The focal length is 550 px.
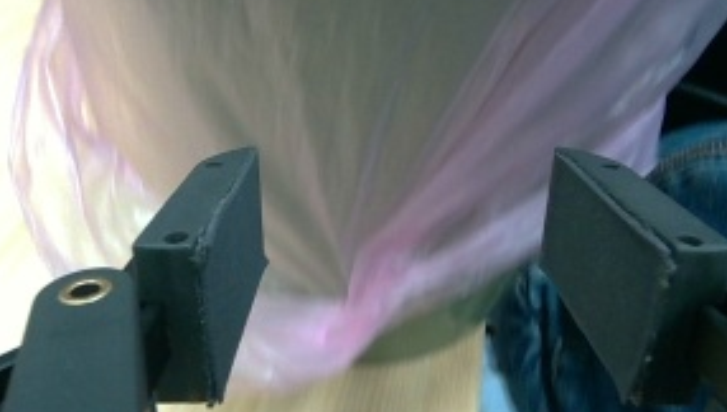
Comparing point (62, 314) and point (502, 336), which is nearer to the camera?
point (62, 314)

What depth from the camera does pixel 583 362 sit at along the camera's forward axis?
0.27m

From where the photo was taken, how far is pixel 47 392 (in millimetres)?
54

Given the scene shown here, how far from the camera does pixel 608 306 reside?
0.09m

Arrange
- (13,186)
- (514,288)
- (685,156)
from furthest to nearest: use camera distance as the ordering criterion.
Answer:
(514,288), (13,186), (685,156)

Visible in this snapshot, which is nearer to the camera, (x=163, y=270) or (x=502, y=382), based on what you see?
(x=163, y=270)

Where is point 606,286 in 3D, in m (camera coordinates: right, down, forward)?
(0.038, 0.013, 0.087)

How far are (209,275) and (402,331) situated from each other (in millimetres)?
155

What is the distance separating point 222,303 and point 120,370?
0.03m

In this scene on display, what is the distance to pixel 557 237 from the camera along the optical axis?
0.342ft

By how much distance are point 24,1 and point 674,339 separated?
505 millimetres

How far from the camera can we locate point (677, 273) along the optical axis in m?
0.07

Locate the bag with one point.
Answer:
[357, 69]

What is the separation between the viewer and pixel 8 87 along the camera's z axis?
339 millimetres

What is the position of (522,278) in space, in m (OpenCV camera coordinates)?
(0.091, 0.041, 0.317)

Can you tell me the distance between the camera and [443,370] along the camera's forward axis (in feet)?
0.76

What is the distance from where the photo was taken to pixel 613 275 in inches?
3.35

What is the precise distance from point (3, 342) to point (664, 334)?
0.23m
